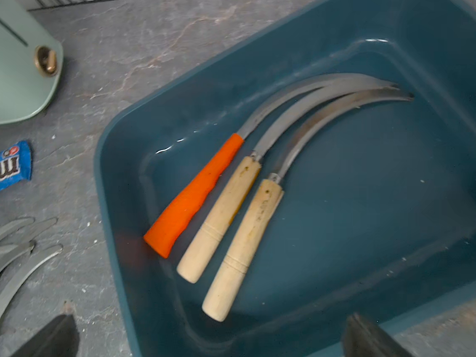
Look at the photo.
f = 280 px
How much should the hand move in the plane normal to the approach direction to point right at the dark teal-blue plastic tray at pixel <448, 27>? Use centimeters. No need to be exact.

right 20 centimeters; up 8 centimeters

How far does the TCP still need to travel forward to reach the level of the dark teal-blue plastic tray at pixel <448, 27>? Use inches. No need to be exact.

around 8 inches

